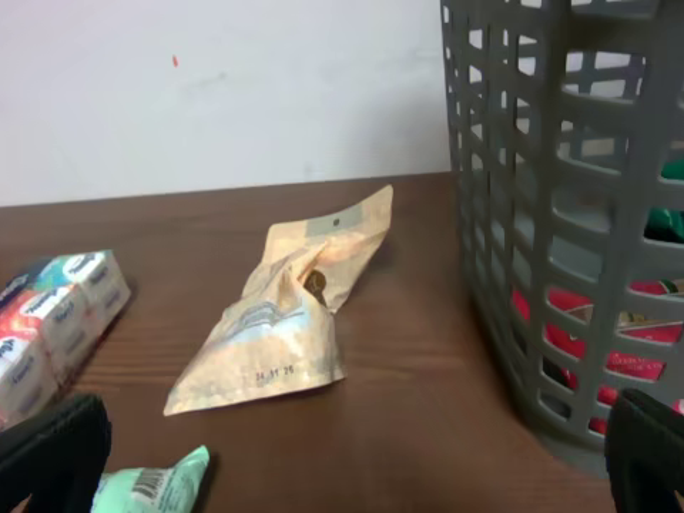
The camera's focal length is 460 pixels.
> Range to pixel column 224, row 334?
approx. 33.2 cm
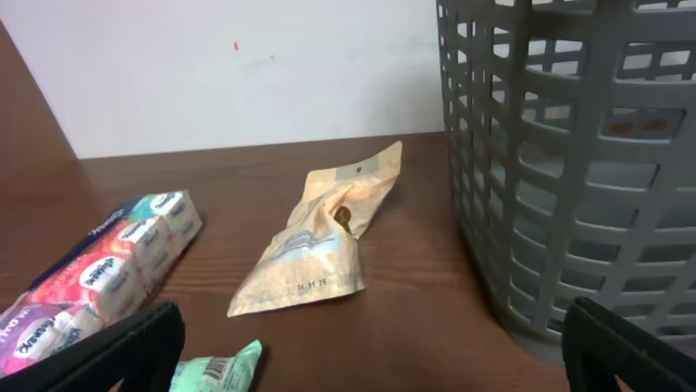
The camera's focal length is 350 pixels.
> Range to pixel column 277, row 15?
approx. 53.0 cm
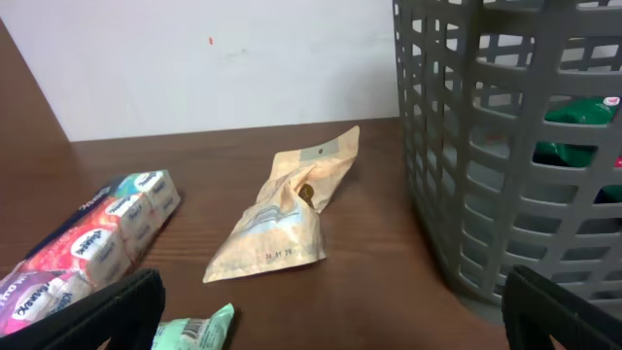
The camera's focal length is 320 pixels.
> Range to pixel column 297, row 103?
approx. 61.6 cm
